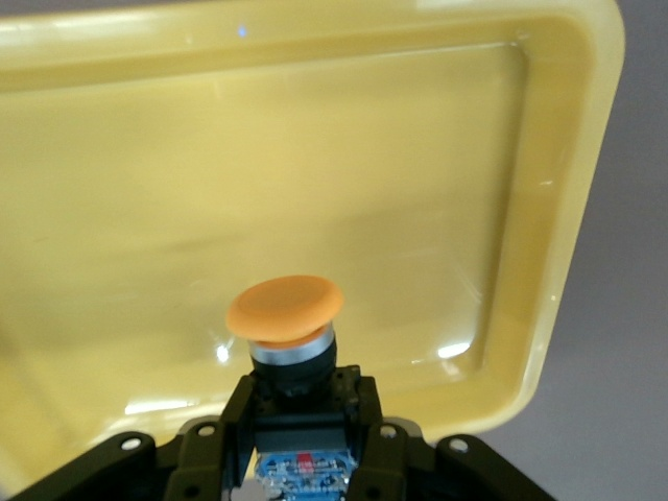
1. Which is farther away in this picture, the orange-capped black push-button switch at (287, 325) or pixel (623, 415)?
Pixel (623, 415).
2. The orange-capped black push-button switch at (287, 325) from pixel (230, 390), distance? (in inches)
~6.5 inches.
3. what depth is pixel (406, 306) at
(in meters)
~0.251 meters.
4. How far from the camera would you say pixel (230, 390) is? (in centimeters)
~26.4 centimeters.
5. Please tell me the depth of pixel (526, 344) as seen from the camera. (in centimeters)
~25.1 centimeters.
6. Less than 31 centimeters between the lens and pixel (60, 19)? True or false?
True.
